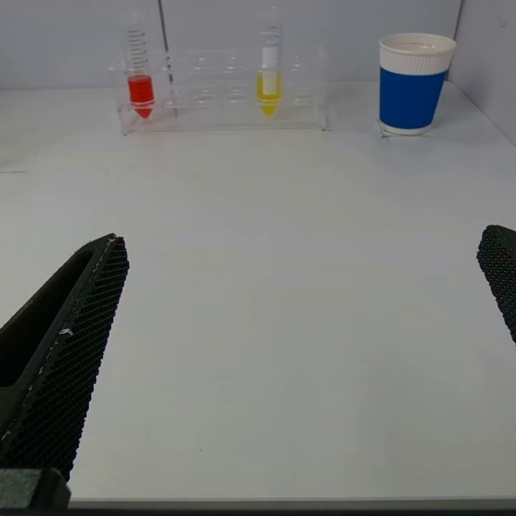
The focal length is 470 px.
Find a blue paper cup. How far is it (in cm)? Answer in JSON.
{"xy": [415, 54], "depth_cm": 45.5}
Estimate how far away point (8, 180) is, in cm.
45.8
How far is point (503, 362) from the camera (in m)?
0.268
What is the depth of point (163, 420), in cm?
24.4
